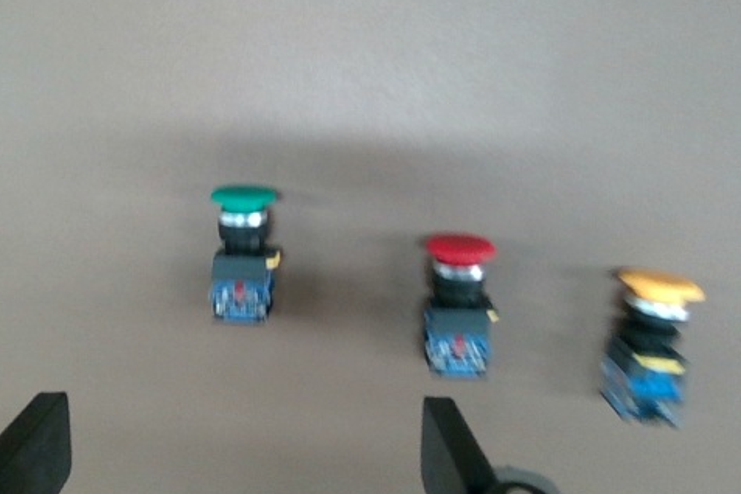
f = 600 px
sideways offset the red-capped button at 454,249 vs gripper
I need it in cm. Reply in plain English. Lining my fingers up with the red-capped button at 454,249 takes a sideways move of 10 cm right.
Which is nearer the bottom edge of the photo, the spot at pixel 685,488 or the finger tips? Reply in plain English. The spot at pixel 685,488 is nearer the bottom of the photo than the finger tips.
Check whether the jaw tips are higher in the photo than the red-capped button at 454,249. No.
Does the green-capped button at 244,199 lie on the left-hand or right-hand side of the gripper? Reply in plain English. Relative to the end effector, the green-capped button at 244,199 falls on the left.
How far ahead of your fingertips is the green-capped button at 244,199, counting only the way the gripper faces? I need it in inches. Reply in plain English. Only counting the approach direction, the green-capped button at 244,199 is forward of the fingertip plane by 7 in.
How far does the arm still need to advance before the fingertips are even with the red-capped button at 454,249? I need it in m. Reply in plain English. Along the gripper's pointing direction, the red-capped button at 454,249 lies ahead of the fingertips by 0.18 m.
